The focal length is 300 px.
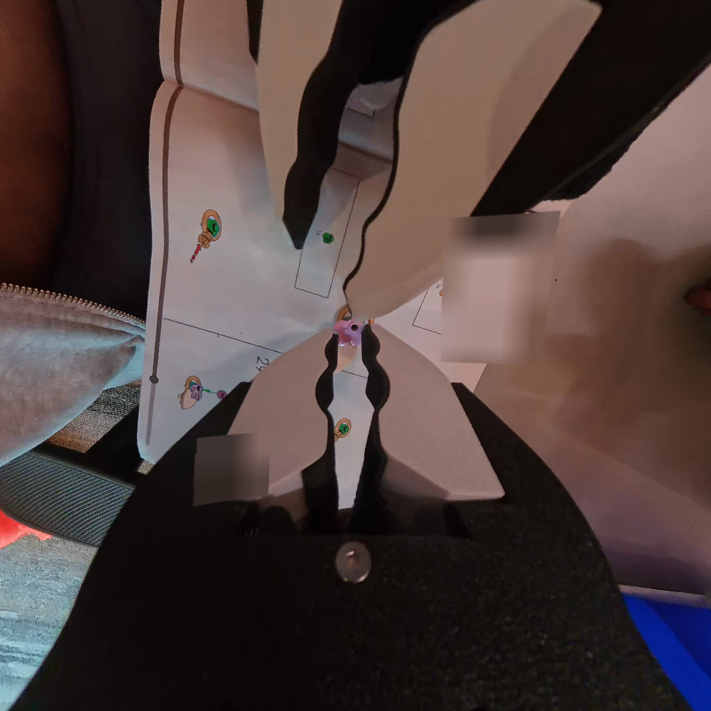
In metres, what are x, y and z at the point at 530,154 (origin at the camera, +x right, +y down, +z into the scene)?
(0.030, -0.035, 0.052)

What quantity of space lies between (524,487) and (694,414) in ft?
0.60

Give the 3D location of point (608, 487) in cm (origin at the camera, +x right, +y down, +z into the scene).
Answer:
(15.6, 8.2, 18.5)

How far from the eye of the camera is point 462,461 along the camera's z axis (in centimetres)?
7.0

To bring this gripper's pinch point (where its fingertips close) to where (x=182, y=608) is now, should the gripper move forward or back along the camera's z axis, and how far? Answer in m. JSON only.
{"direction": "back", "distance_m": 0.099}

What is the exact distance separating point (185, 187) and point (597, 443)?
254 mm

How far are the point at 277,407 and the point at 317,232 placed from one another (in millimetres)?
90

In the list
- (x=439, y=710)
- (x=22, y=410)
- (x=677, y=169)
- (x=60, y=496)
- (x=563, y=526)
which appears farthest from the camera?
(x=60, y=496)

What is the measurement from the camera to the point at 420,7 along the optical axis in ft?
0.25

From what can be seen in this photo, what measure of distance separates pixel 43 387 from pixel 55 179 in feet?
0.36

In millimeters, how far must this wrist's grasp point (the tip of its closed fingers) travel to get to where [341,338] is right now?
6

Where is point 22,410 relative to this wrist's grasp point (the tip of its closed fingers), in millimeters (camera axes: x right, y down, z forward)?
(-178, 40, 17)

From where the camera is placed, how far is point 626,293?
14.6 centimetres

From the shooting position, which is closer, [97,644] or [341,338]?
[97,644]

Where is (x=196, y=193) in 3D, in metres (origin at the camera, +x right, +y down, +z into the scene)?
(-0.071, -0.072, 0.133)

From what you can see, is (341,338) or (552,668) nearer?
(552,668)

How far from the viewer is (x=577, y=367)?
6.26 inches

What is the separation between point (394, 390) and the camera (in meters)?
0.09

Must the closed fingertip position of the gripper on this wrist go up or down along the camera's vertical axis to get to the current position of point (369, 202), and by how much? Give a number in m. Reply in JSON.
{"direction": "up", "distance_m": 0.058}

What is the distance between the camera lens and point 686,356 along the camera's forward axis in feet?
0.51

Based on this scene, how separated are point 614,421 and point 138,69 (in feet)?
1.03

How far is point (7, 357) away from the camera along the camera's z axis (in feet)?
0.47

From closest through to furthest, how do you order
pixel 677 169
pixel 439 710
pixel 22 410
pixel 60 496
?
pixel 439 710, pixel 677 169, pixel 22 410, pixel 60 496

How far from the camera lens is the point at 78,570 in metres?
1.20

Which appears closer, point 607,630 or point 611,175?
point 607,630

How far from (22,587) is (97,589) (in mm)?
2011

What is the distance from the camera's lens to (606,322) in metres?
0.15
